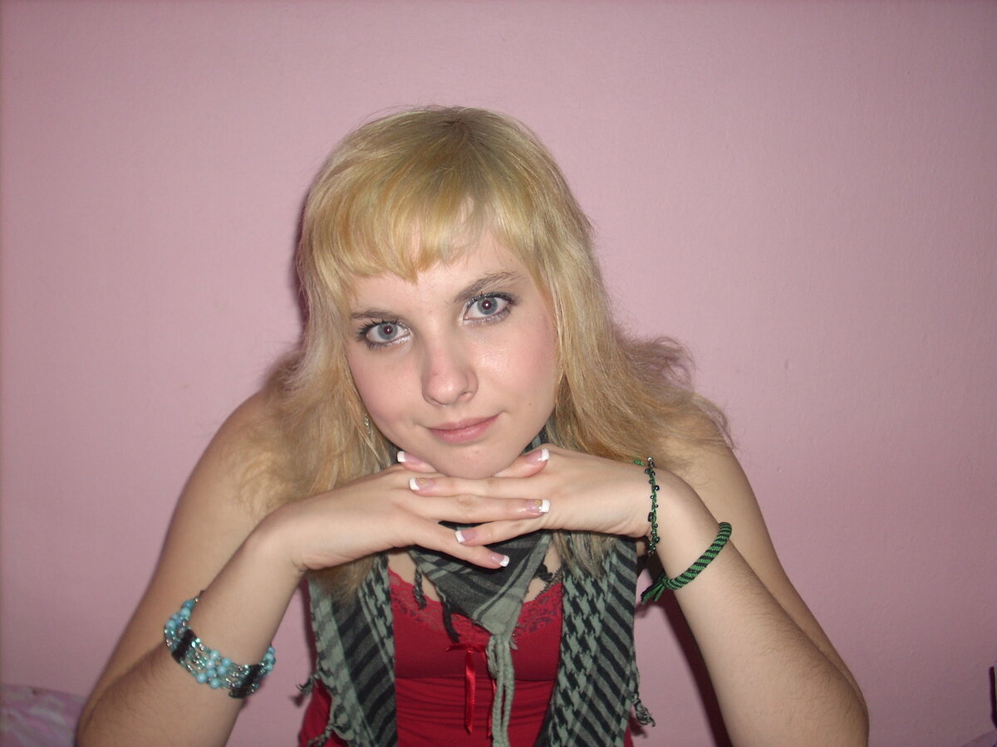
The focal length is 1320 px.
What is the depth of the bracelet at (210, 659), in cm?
82.0
